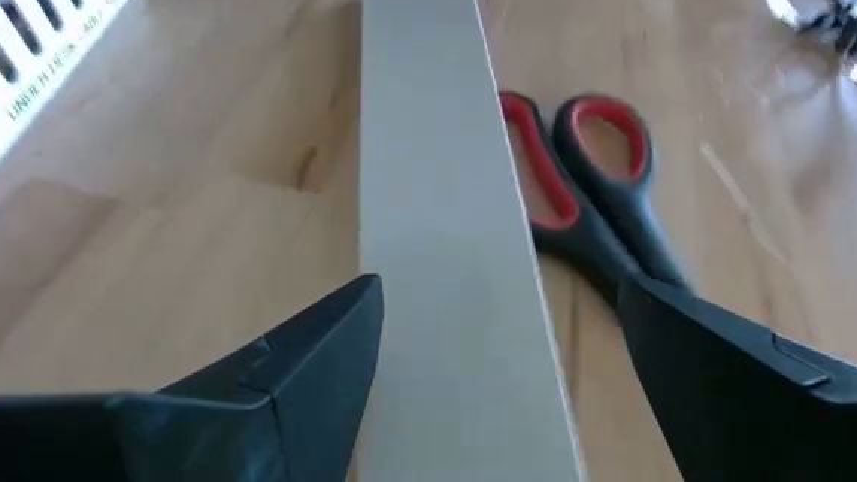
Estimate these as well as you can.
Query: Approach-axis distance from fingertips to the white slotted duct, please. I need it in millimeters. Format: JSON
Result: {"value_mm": 98}
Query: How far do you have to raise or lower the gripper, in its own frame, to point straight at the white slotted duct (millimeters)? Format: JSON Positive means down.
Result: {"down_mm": -63}
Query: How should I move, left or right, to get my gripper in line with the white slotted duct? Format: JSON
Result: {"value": "left"}
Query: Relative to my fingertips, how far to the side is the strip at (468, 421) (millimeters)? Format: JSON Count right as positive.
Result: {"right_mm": -8}
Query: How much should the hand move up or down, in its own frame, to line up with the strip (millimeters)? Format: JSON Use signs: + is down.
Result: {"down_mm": 34}
